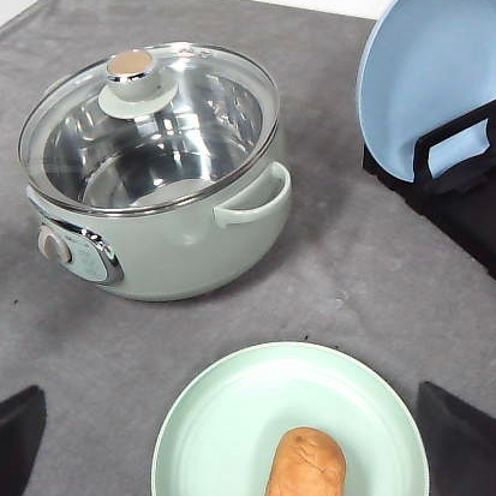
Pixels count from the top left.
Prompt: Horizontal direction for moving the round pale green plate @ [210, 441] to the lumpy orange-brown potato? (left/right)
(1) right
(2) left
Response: 1

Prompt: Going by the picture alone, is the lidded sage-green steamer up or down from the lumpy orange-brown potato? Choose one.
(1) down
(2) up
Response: 2

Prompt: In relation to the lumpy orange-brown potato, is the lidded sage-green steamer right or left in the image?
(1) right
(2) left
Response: 2

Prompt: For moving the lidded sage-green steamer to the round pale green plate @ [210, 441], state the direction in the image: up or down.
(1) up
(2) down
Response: 2

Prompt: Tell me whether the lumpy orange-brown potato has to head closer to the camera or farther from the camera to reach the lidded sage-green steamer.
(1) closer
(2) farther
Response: 2

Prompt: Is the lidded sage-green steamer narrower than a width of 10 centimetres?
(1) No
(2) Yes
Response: 1

